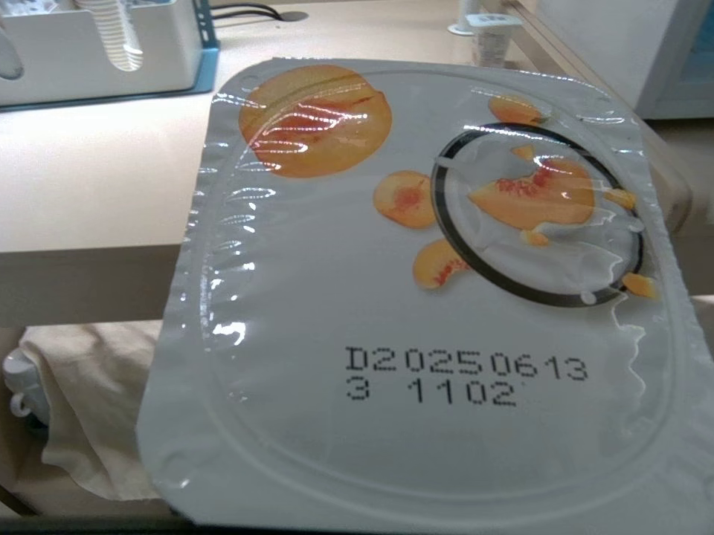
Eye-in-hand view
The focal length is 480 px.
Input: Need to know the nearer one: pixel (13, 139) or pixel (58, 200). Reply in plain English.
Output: Of pixel (13, 139) and pixel (58, 200), the shallower in depth is pixel (58, 200).
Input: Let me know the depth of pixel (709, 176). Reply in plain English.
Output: From where the picture was taken, pixel (709, 176) is about 45.2cm away.
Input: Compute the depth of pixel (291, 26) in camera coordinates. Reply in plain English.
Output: Pixel (291, 26) has a depth from the camera of 79.7cm.
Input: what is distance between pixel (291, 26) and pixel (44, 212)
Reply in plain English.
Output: distance from pixel (291, 26) to pixel (44, 212) is roughly 53.6cm
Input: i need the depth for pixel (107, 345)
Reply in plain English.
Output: Pixel (107, 345) is at a depth of 71.6cm.
